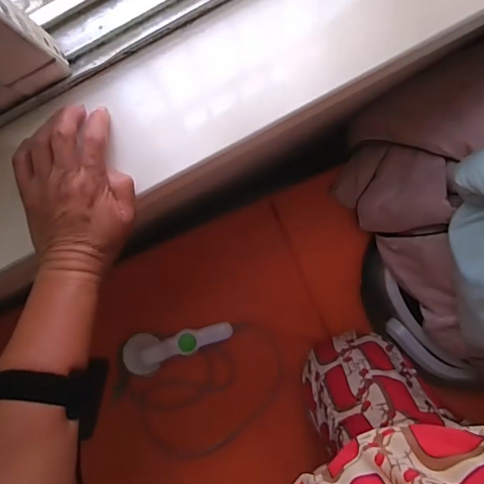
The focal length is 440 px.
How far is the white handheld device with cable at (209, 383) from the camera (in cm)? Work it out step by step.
Endpoints: (117, 396), (281, 357)
True size ≈ 30.4 cm
Apparent size = sqrt((281 - 117)^2 + (396 - 357)^2) = 169 px
Distance from the camera = focal length * true size / apparent size = 440 * 30.4 / 169 = 79.1 cm
